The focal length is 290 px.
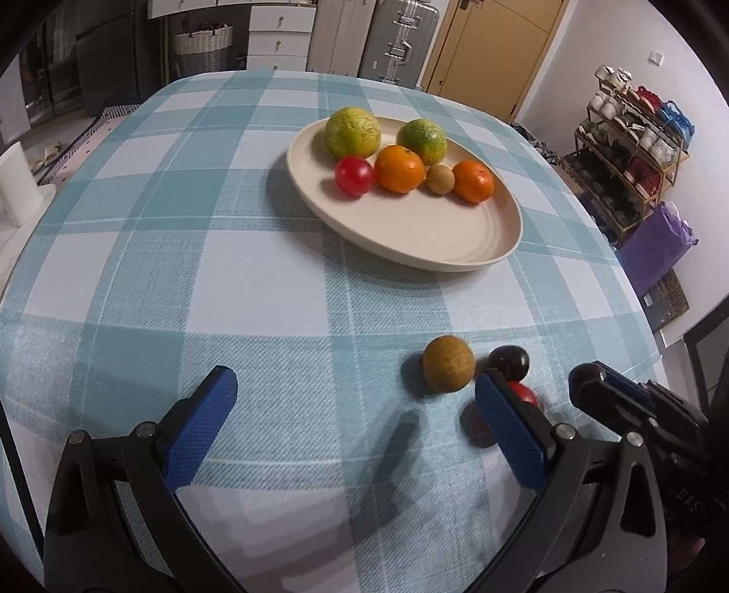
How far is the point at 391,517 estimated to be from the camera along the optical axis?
11.6 centimetres

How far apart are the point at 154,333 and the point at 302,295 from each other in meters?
0.097

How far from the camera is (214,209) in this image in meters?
0.197

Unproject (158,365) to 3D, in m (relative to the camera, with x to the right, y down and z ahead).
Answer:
(-0.116, 0.040, 0.128)

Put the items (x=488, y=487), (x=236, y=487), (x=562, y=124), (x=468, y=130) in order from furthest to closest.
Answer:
(x=562, y=124)
(x=468, y=130)
(x=488, y=487)
(x=236, y=487)

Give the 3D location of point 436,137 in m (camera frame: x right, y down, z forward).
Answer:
(0.071, -0.153, 0.243)

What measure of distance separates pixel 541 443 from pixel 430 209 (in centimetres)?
21.9

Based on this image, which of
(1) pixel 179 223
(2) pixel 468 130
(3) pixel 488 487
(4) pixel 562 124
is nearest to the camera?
(3) pixel 488 487

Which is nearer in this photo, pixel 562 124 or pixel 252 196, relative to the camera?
pixel 252 196

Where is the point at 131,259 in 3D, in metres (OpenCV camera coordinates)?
(-0.168, -0.025, 0.156)

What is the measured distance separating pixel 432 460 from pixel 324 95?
0.476m

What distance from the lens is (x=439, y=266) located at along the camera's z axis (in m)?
0.180

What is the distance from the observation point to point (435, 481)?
0.131 meters

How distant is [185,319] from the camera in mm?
147

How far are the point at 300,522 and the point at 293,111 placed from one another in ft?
1.374

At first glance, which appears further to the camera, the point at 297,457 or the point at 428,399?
the point at 428,399

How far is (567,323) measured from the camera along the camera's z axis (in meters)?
0.222

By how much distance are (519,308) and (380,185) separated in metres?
0.162

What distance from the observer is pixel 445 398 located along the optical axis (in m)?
0.160

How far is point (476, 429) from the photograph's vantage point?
0.153 meters

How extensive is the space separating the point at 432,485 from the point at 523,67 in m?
2.981

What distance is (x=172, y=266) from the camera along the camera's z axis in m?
0.162

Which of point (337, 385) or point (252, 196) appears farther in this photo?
point (252, 196)
